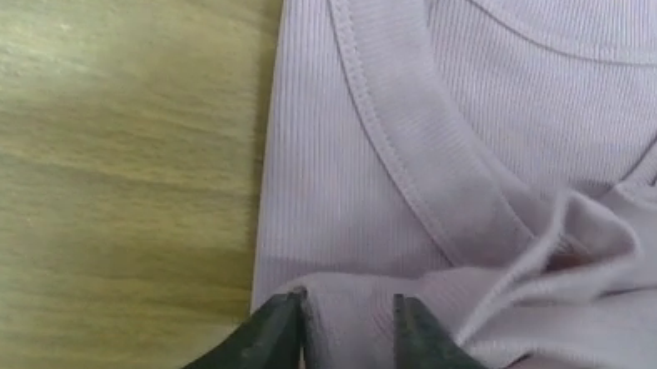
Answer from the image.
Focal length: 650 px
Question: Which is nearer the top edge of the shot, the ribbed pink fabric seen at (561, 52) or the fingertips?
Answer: The ribbed pink fabric seen at (561, 52) is closer to the top edge than the fingertips.

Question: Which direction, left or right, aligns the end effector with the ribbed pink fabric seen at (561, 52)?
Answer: Right.

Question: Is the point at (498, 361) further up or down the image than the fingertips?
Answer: In the image, the point at (498, 361) appears further down.

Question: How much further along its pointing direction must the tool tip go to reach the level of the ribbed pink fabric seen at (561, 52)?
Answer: 9 centimeters along the approach axis.

